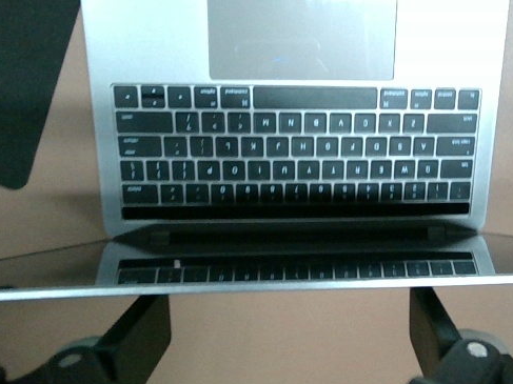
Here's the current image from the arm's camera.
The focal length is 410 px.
How far is the laptop at (293, 82) from where the fingertips are?

0.171 m.

